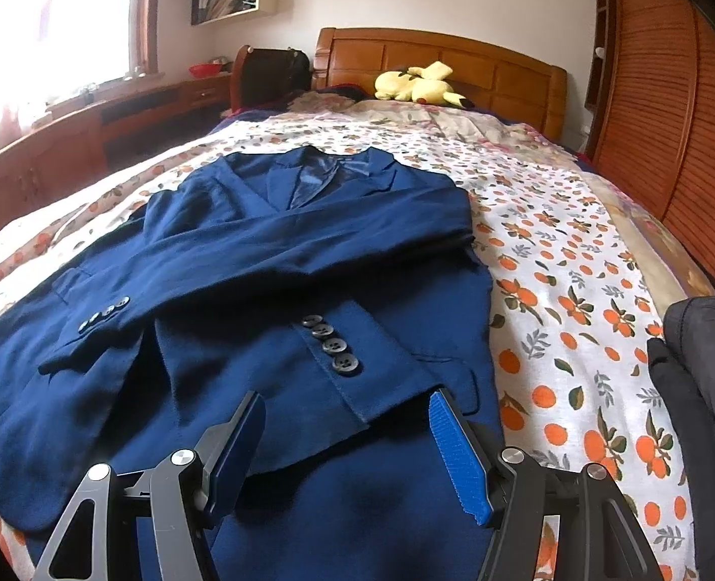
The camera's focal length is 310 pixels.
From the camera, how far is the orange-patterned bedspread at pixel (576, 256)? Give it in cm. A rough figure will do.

36 centimeters

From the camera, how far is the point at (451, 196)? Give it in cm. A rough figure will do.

40 centimeters

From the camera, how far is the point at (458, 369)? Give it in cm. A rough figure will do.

18 centimeters

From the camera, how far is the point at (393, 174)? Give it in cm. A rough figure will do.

47 centimeters

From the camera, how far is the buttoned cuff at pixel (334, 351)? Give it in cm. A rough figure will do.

18 centimeters

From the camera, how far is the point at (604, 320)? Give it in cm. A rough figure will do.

26 centimeters

